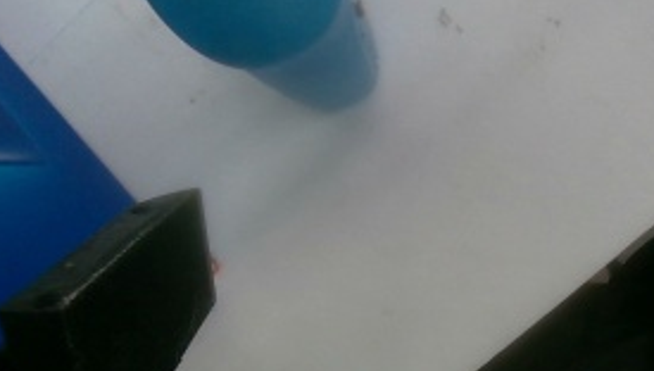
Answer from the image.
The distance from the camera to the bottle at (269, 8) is 12.0 cm.
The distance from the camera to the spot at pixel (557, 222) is 27.3 cm.
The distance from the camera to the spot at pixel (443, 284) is 28.5 cm.
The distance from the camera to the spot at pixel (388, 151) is 28.3 cm.
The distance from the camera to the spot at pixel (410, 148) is 28.1 cm.
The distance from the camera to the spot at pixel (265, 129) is 29.2 cm.
